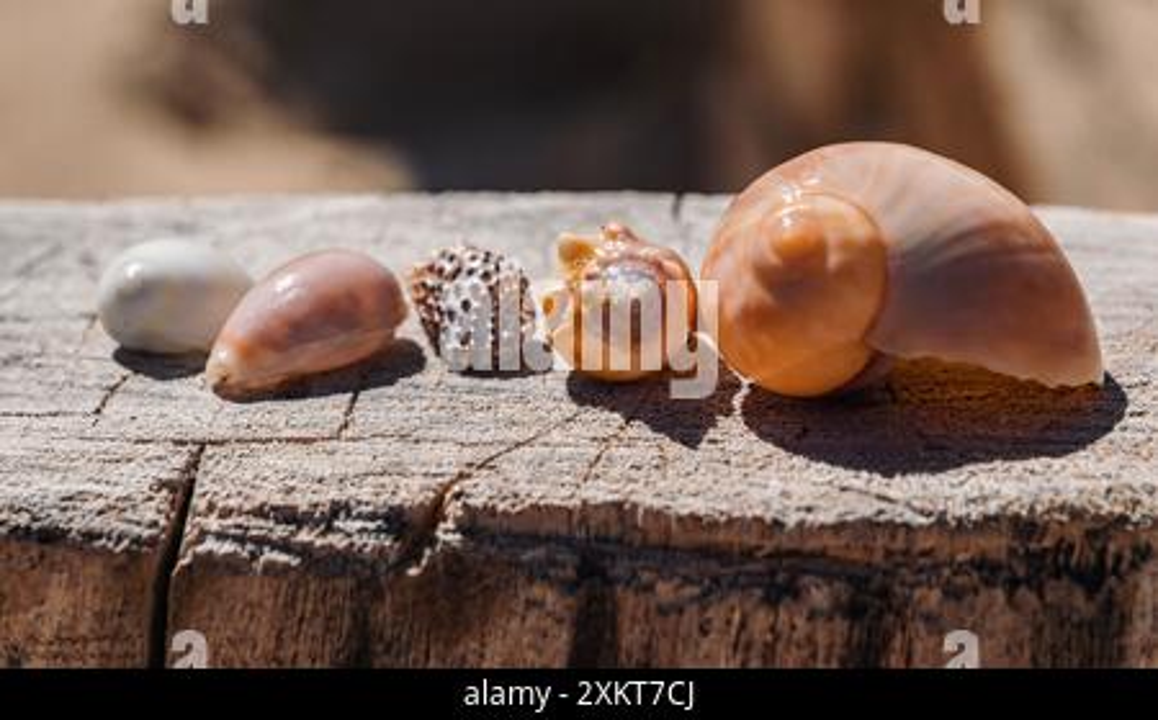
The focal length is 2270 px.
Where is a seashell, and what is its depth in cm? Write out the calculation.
Location: (894, 273)
Edge pixels: (708, 253), (1084, 299)
Apparent span = √((1084 - 708)² + (299 - 253)²) = 379 px
Real span ≈ 5.2 cm
Depth = focal length · real span / apparent span = 2270 · 5.2 / 379 = 31.1 cm
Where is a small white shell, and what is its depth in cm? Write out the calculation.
Location: (171, 297)
Edge pixels: (99, 309), (250, 281)
Apparent span = √((250 - 99)² + (309 - 281)²) = 154 px
Real span ≈ 2.4 cm
Depth = focal length · real span / apparent span = 2270 · 2.4 / 154 = 35.4 cm
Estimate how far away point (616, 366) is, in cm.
32.5
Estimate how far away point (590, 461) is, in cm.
30.7
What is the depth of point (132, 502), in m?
0.30
